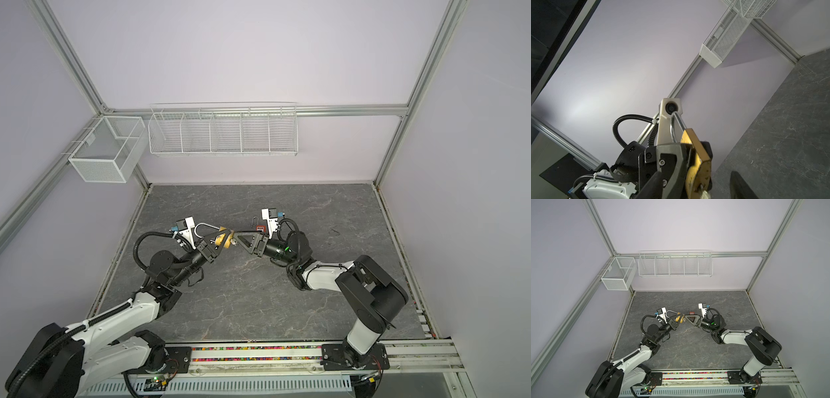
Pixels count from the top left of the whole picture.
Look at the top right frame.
Q: In order to align with the bright polished steel shackle at pixel (672, 128), should the arm translate left or right?
A: left
Q: In the approach direction, what's the distance between the fingertips and the bright polished steel shackle at pixel (672, 128)?
A: 11 cm
